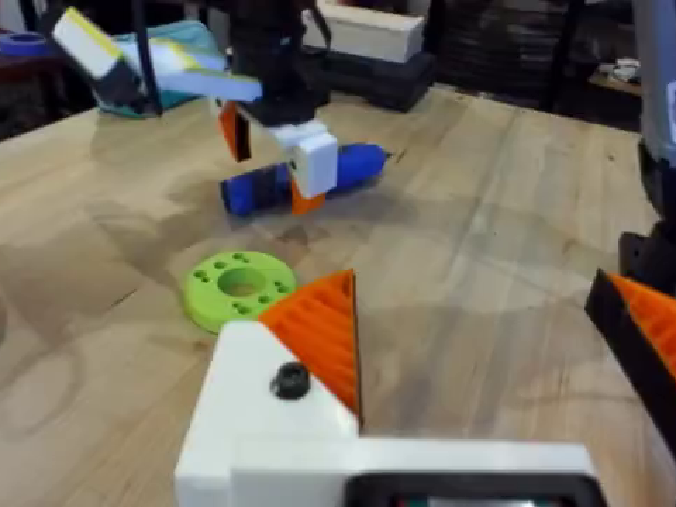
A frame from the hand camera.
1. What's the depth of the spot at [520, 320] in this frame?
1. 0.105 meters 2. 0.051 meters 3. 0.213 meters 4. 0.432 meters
4.
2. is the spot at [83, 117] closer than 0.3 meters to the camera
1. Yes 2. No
2.
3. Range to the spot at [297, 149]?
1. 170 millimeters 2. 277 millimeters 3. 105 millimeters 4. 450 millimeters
4.
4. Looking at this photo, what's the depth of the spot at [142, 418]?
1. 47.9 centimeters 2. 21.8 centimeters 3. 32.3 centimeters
3.
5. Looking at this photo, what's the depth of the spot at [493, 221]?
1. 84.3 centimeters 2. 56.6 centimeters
2.
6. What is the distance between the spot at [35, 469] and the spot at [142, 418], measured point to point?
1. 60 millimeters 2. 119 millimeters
1.
